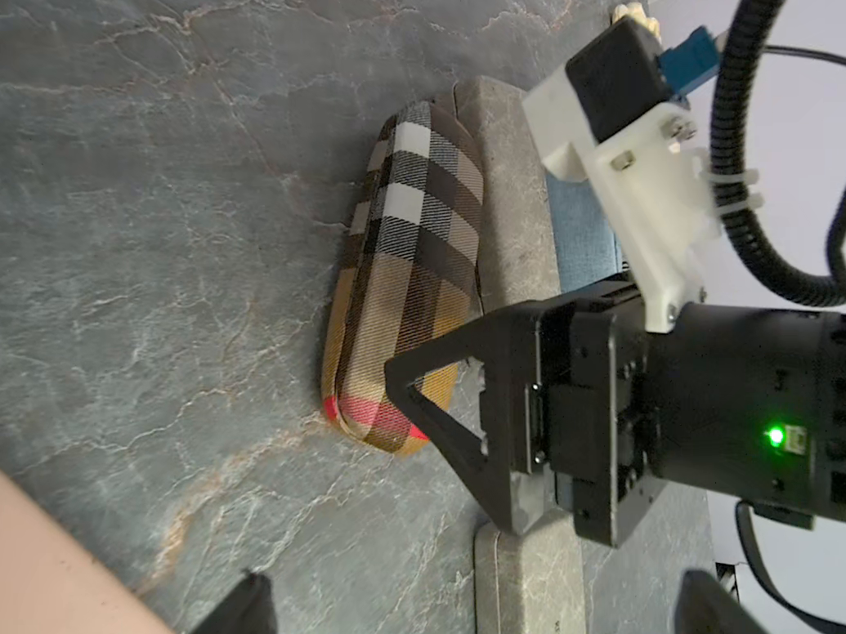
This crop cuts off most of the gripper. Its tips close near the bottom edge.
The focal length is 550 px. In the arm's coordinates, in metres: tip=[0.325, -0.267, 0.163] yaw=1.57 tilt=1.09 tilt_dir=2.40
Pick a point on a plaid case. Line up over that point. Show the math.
Plaid case: at (405, 293)
Spot straight below the gripper: (121, 527)
Offset right in the picture ≈ 0.087 m
Offset up in the picture ≈ 0.084 m
Picture right, in the arm's axes = (cos(yaw), sin(yaw)) = (cos(1.57), sin(1.57)) = (0.001, 1.000)
Picture up, in the arm's axes = (-sin(yaw), cos(yaw)) = (-1.000, 0.001)
Move = offset right · picture right + offset up · picture up = 0.087 · (0.001, 1.000) + 0.084 · (-1.000, 0.001) = (-0.084, 0.087) m
Target = tip + move = (0.325, -0.267) + (-0.084, 0.087) = (0.241, -0.180) m
Distance to move = √((-0.084)² + 0.087²) = 0.121 m
Already lined up (within 0.02 m)? 0.121 ≥ 0.02, so no
